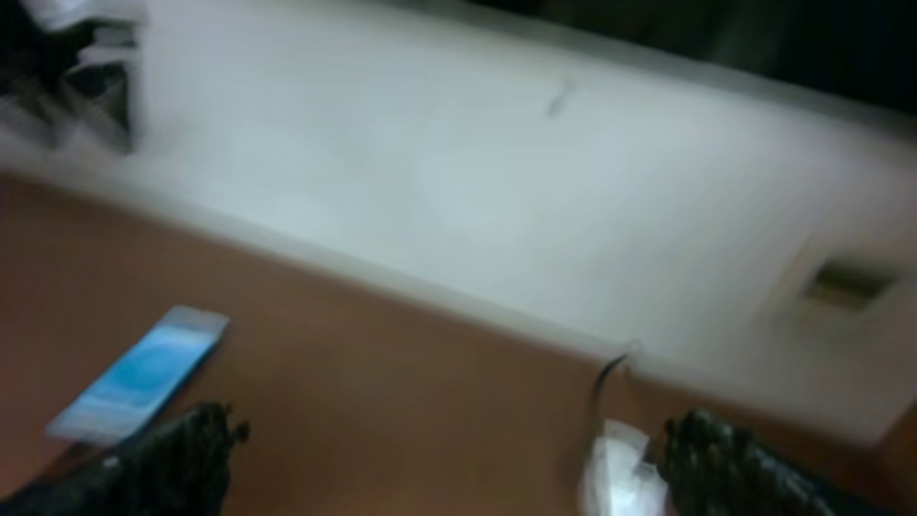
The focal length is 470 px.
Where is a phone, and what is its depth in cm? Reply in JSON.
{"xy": [122, 400], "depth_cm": 44.7}
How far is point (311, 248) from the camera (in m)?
0.750
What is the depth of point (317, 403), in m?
0.503
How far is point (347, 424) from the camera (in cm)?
48.6
